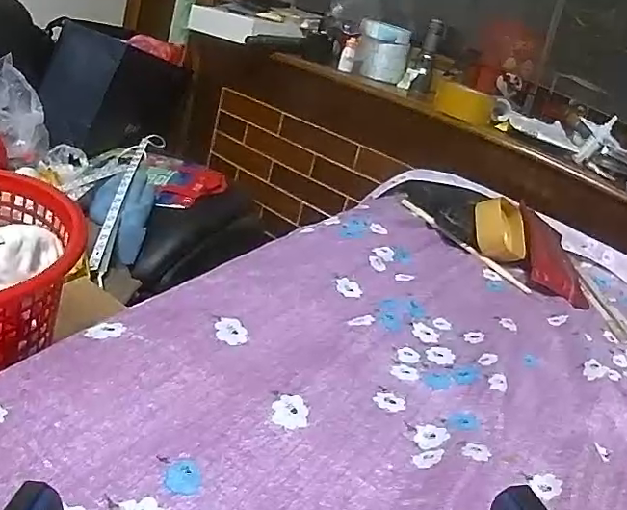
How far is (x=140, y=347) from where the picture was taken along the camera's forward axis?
1.123ft

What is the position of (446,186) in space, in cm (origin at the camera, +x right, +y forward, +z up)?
(16.7, 72.8, 8.8)

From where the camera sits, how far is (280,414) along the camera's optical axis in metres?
0.33

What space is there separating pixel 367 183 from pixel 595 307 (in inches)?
22.55

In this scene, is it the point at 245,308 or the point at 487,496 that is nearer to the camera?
the point at 487,496

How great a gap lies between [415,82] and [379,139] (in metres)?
0.17

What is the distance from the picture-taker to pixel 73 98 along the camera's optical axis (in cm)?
115.2

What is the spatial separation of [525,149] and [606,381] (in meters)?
0.58

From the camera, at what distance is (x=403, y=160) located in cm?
106.8

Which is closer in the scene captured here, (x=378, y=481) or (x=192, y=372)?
(x=378, y=481)

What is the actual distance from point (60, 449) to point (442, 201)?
1.769 feet

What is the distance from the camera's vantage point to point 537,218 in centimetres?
70.6

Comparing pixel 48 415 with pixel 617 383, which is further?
pixel 617 383

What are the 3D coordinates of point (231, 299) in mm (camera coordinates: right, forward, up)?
(-59, 422, -32)

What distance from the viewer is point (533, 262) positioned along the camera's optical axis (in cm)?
62.0

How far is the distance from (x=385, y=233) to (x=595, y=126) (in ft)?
1.93

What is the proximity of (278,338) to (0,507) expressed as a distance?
0.719 ft

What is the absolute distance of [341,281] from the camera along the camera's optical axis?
1.617 feet

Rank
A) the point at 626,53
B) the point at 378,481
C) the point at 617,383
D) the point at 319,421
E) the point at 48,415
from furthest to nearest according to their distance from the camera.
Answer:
the point at 626,53 > the point at 617,383 > the point at 319,421 > the point at 378,481 > the point at 48,415

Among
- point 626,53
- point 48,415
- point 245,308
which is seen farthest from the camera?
point 626,53

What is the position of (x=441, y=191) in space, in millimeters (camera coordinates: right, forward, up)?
(157, 711, 79)

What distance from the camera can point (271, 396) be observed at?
1.110 feet

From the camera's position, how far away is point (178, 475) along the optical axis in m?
0.27
